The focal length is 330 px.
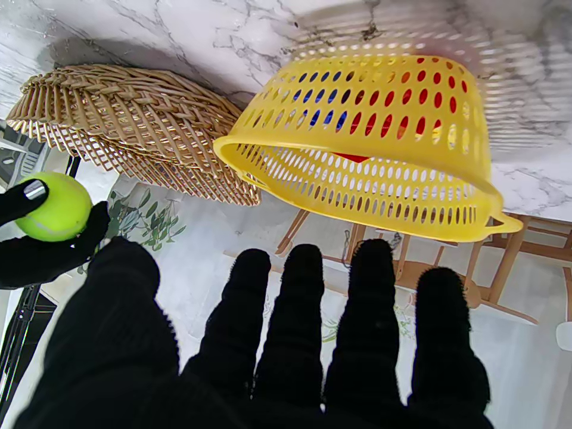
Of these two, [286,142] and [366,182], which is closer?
[286,142]

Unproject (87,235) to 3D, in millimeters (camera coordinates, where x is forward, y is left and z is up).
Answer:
(303, 189, -20)

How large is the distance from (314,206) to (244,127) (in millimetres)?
143

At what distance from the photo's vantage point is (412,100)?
0.477 feet

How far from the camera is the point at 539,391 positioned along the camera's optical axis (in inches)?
20.87

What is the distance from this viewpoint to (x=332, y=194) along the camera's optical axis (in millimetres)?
303

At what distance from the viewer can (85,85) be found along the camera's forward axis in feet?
0.859

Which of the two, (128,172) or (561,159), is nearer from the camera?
(561,159)

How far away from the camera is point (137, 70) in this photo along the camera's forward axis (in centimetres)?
27.5

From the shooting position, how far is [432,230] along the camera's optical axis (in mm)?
259

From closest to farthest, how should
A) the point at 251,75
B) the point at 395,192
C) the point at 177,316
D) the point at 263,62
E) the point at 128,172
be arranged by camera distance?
the point at 263,62 < the point at 251,75 < the point at 395,192 < the point at 128,172 < the point at 177,316

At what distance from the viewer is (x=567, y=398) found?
52.1 centimetres

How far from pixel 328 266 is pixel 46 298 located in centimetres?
114.8

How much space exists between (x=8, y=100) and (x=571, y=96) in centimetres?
76.7

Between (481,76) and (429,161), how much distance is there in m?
0.082

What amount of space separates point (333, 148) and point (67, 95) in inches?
9.83

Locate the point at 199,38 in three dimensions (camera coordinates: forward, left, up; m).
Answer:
(0.217, 0.057, 0.115)

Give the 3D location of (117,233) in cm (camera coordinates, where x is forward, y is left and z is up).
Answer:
(103.4, 54.5, -6.1)

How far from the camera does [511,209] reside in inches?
13.65

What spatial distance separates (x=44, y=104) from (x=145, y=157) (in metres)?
0.213

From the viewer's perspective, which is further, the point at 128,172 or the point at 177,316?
the point at 177,316

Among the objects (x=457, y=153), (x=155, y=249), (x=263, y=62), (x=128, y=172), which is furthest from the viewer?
(x=155, y=249)

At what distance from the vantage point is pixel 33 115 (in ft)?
0.918
